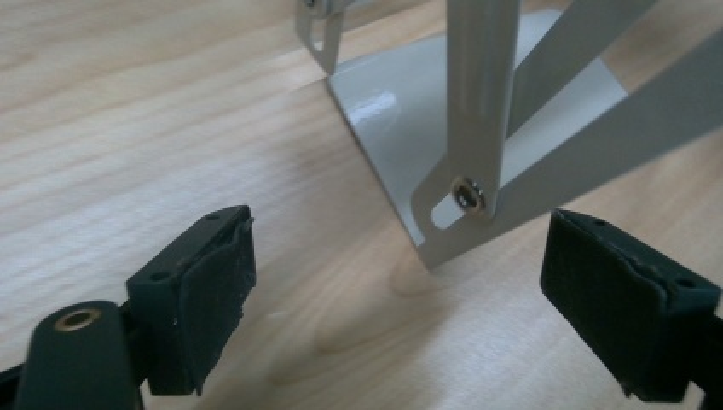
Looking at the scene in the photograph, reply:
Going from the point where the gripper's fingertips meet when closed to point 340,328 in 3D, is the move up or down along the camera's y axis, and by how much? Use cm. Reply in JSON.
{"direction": "down", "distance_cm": 3.1}

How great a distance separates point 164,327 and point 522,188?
0.071m

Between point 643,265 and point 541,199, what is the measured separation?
21mm

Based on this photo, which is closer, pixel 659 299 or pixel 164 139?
pixel 659 299

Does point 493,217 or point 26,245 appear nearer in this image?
point 493,217

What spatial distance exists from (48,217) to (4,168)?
0.068 feet

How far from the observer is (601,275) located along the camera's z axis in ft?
0.245

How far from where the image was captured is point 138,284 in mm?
60

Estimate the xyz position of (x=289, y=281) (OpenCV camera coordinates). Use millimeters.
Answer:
(-23, 24, 116)

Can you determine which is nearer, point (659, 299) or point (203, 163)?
point (659, 299)

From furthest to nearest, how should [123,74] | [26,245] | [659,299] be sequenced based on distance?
[123,74]
[26,245]
[659,299]

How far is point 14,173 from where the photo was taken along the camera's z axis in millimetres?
109

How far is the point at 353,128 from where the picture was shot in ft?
0.461

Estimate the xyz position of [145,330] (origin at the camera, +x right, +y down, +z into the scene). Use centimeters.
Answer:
(-3.6, 2.1, 6.2)

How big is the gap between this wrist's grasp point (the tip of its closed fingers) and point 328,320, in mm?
35

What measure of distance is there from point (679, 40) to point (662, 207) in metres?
0.114

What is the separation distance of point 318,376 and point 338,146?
3.06 inches

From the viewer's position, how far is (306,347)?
0.364 feet

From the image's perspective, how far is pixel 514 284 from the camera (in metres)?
0.133

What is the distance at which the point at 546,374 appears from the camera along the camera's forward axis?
4.88 inches

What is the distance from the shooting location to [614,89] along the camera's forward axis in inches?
7.06

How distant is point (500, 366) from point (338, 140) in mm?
96

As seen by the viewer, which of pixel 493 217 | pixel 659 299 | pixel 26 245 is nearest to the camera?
pixel 659 299

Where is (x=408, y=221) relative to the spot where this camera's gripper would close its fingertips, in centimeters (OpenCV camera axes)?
(0.7, -0.2, 1.9)

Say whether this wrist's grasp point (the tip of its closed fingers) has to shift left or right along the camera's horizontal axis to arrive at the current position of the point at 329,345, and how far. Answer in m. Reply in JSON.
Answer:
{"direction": "left", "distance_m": 0.019}

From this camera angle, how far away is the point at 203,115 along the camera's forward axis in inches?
5.08

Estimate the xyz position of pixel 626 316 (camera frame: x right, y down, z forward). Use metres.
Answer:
(0.049, 0.021, 0.068)
